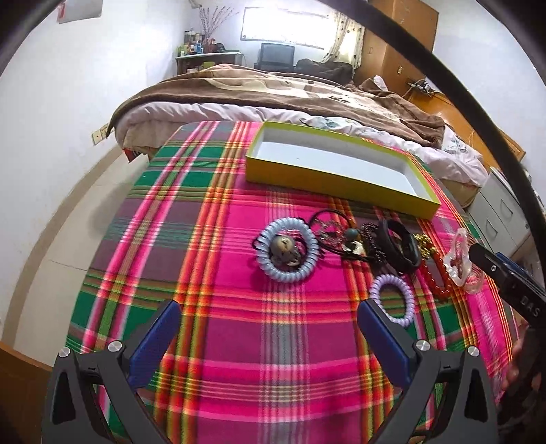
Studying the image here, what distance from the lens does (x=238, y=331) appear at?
132 millimetres

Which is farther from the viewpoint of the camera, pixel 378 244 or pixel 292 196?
pixel 292 196

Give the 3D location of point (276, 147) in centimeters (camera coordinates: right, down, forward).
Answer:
(0.6, -12.3, 33.2)

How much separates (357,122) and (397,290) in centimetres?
73.9

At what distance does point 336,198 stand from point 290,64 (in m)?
2.687

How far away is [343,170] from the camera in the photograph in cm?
30.6

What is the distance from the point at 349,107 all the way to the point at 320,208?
0.961 m

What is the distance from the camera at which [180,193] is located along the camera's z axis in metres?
0.228

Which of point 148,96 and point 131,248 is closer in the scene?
point 131,248

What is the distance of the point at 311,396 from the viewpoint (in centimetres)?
10.3

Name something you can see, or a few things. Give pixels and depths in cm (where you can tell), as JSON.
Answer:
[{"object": "black band", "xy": [398, 246]}, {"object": "small lilac coil ring", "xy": [394, 304]}, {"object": "pale blue coil ring", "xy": [288, 254]}, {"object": "empty yellow box", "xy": [327, 185], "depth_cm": 24.2}]

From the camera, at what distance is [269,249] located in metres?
0.162

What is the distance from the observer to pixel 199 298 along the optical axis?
0.146 metres

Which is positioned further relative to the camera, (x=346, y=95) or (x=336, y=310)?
(x=346, y=95)

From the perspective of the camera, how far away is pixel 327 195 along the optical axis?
254mm

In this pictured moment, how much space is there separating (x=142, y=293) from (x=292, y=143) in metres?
0.315

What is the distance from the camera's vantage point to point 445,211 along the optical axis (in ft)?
0.949

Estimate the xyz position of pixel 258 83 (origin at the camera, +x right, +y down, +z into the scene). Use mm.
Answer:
(-71, -706, 909)
